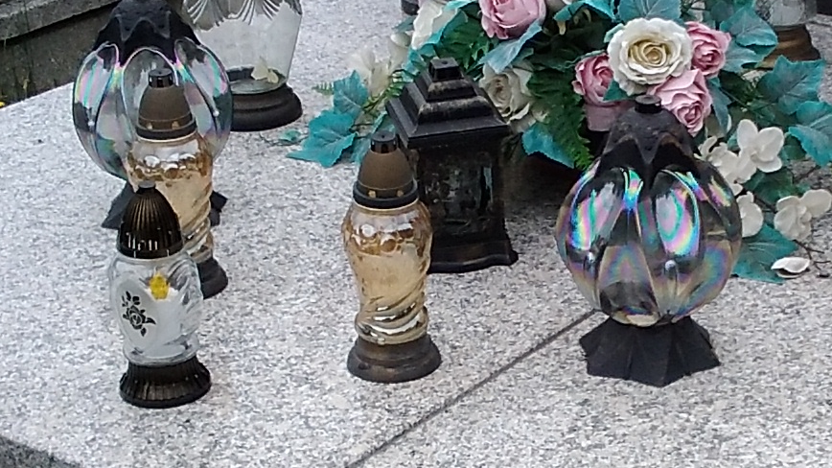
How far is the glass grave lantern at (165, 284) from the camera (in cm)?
217.2
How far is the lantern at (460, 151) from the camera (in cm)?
276.2
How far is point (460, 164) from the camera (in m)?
2.69
